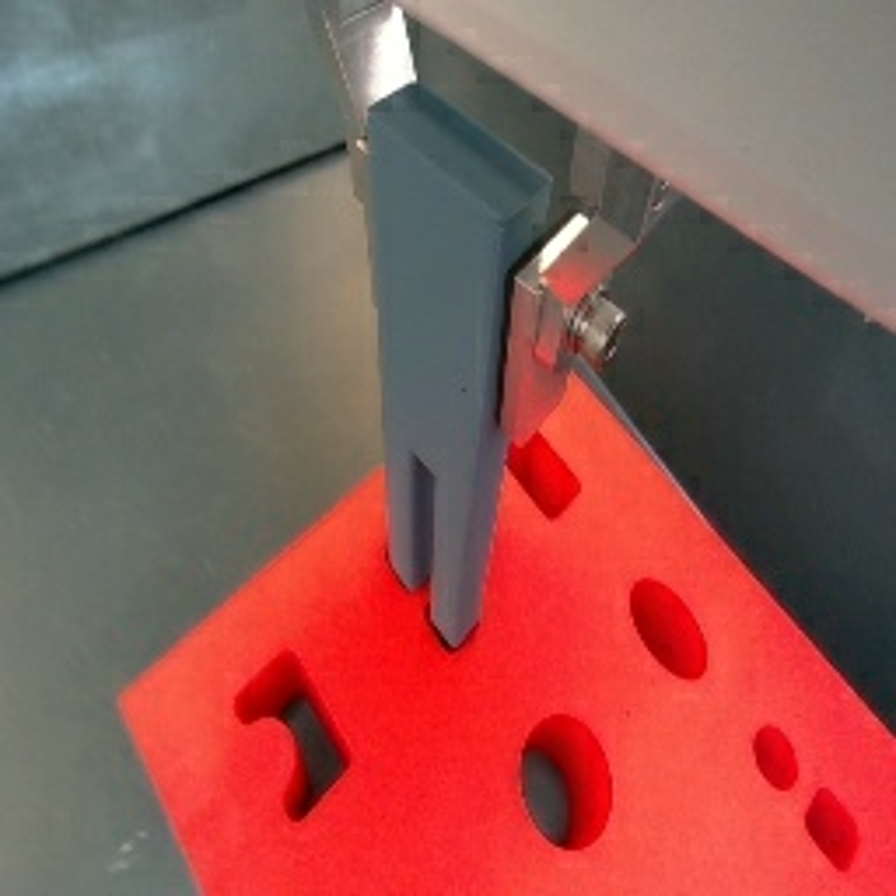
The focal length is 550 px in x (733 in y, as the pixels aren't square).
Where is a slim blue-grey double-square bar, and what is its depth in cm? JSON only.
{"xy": [453, 208], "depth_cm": 10.7}
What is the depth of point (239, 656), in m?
0.21
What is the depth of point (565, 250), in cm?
10.3
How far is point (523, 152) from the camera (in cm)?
36.9
